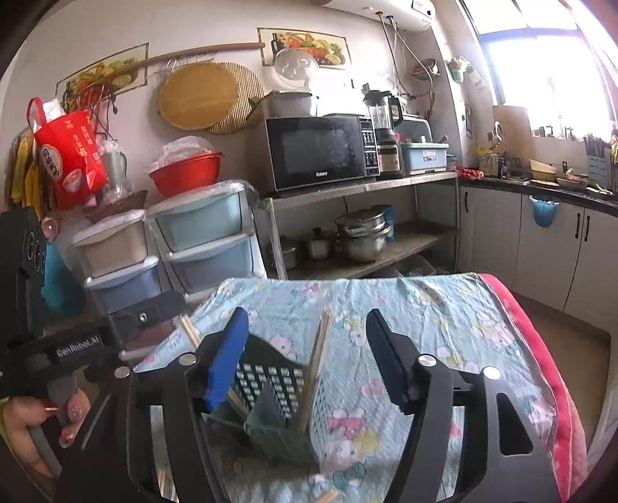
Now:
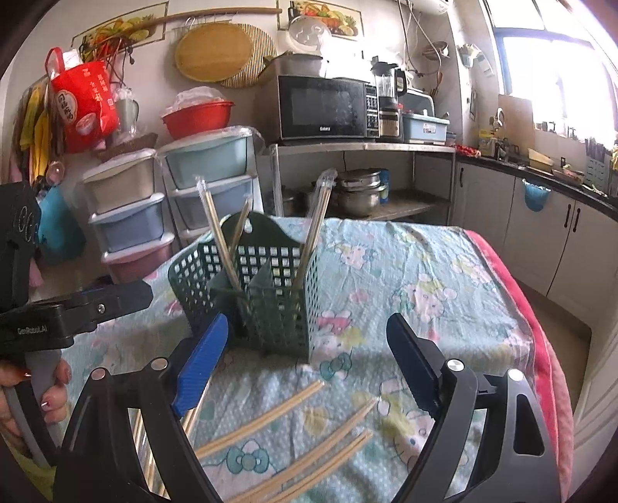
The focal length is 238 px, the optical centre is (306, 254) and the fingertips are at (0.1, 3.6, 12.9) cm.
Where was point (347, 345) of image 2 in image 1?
[361, 453]
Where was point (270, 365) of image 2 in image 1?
[281, 475]
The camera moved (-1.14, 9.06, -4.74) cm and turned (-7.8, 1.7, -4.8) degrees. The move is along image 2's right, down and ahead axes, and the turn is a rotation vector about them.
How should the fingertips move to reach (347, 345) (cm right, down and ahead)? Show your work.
Same point in image 1: (361, 453)
Lens distortion: too large to triangulate
Estimated depth ≈ 27.2 cm
Right of the camera ≈ 5.0 cm
Down from the camera ≈ 11.0 cm
From the fingertips = (right, down, depth) - fingertips = (5.0, 11.0, 27.2) - (0.1, 3.6, 12.9) = (4.9, 7.4, 14.3) cm
Would the fingertips close on that exact spot? no
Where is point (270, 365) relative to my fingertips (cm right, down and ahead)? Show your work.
Same point in image 1: (281, 475)
Lens distortion: too large to triangulate
Estimated depth ≈ 26.1 cm
Right of the camera ≈ -4.3 cm
Down from the camera ≈ 13.3 cm
From the fingertips = (right, down, depth) - fingertips = (-4.3, 13.3, 26.1) - (0.1, 3.6, 12.9) = (-4.4, 9.7, 13.2) cm
Would the fingertips close on that exact spot? no
